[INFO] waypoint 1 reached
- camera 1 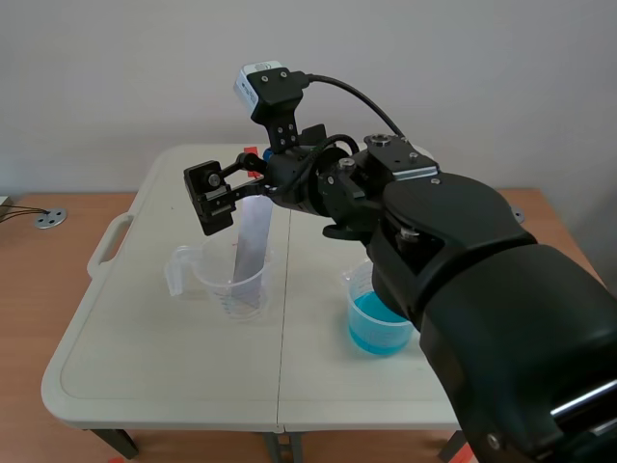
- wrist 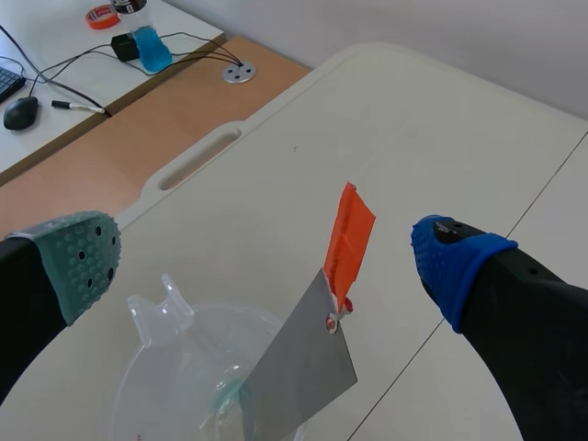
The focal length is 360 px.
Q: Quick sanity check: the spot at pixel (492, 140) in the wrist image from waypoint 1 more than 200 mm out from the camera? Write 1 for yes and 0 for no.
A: 1
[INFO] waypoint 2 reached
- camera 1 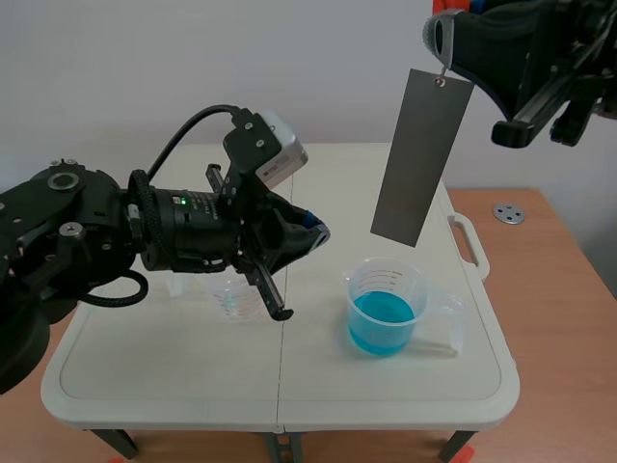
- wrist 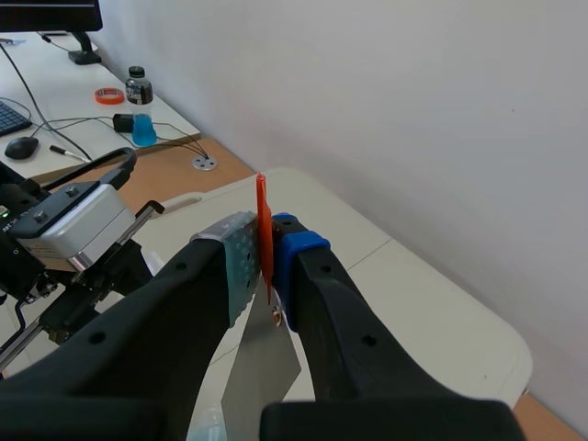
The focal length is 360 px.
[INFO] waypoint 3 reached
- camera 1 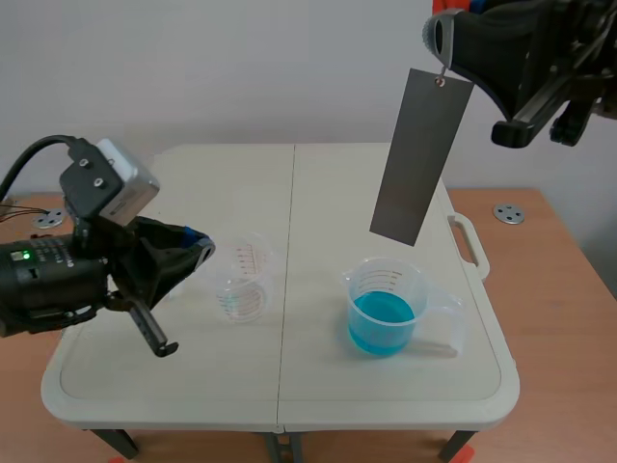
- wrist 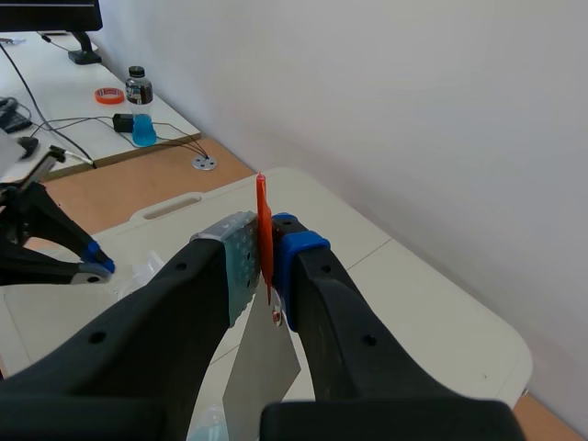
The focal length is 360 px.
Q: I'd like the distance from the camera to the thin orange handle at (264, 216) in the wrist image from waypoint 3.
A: I'd estimate 119 mm.
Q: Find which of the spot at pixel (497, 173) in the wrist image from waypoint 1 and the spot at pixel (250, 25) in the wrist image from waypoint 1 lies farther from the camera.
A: I'd go with the spot at pixel (250, 25) in the wrist image from waypoint 1.
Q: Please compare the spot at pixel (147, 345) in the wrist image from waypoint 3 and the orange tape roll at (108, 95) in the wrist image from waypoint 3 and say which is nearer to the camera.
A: The spot at pixel (147, 345) in the wrist image from waypoint 3 is closer.
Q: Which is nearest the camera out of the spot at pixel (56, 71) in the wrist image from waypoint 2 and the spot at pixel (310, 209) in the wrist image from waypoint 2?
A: Looks like the spot at pixel (310, 209) in the wrist image from waypoint 2.
